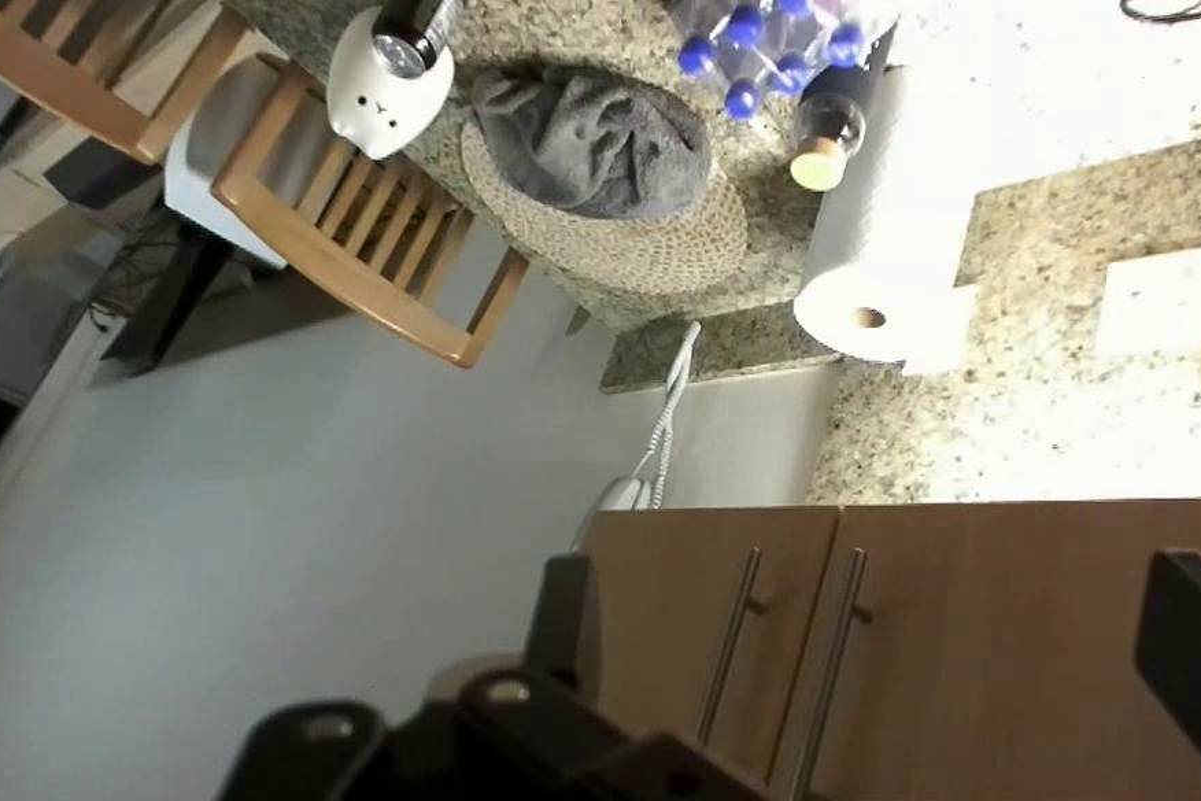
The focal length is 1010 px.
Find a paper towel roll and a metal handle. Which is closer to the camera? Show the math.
Paper towel roll: at (882, 310), depth ≈ 108.1 cm
Metal handle: at (852, 612), depth ≈ 69.6 cm
Compare the depths: 69.6 < 108.1
Closer: metal handle
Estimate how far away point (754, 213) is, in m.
1.243
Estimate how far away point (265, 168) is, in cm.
145.0
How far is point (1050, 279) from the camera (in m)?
1.128
